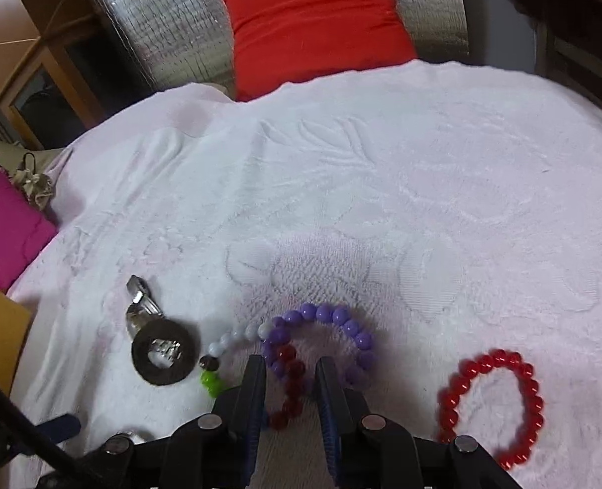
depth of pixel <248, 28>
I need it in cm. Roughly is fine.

It's 60 cm away.

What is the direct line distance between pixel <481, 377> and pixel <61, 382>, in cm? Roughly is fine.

32 cm or so.

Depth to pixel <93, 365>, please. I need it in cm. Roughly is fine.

I'd say 19 cm.

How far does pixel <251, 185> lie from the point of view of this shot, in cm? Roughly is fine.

Depth: 28 cm.

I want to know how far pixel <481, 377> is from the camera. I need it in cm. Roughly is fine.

Approximately 12 cm.

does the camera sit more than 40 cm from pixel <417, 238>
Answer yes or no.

no

